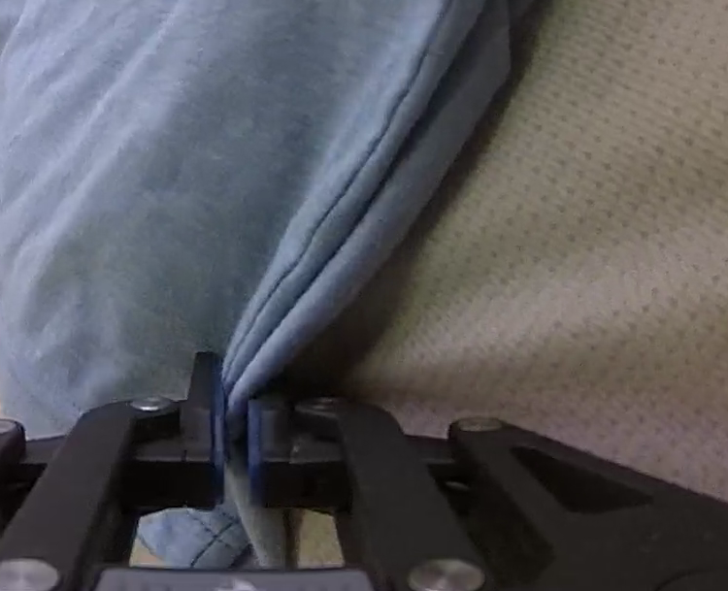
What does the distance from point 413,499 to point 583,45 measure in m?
0.080

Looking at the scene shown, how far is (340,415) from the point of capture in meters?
0.112

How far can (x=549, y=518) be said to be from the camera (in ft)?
0.248

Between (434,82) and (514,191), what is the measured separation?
2.3 centimetres

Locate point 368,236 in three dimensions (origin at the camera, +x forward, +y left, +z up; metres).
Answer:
(0.128, -0.001, 0.010)

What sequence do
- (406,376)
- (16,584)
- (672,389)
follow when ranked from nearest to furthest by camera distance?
(16,584) < (672,389) < (406,376)

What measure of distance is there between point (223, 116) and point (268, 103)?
0.035ft

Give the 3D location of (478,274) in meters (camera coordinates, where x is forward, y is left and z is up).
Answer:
(0.127, -0.020, 0.004)

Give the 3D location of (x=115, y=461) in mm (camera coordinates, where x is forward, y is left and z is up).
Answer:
(86, 30, -21)

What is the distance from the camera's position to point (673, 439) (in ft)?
0.343

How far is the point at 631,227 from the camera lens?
110mm

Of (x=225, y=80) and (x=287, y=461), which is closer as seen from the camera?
(x=287, y=461)

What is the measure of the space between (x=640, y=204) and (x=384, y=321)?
5.3cm

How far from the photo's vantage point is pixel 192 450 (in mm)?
101

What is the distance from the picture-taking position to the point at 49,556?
0.064 meters

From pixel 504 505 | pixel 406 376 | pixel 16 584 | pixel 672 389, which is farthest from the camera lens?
pixel 406 376

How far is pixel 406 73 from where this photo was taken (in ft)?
0.409

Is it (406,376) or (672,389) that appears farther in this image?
(406,376)

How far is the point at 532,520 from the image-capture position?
7.5cm

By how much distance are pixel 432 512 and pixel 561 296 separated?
0.050m

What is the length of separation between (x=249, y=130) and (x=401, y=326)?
5.1cm

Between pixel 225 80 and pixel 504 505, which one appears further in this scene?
pixel 225 80

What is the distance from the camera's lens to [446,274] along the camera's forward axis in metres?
0.131
